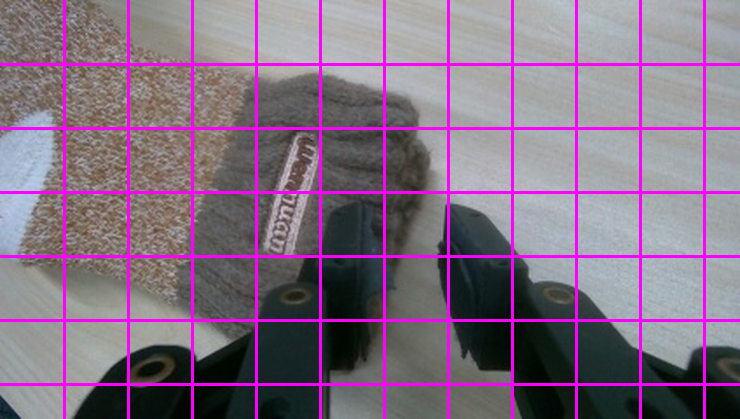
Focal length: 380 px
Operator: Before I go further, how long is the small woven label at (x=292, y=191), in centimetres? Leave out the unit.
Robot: 4.1
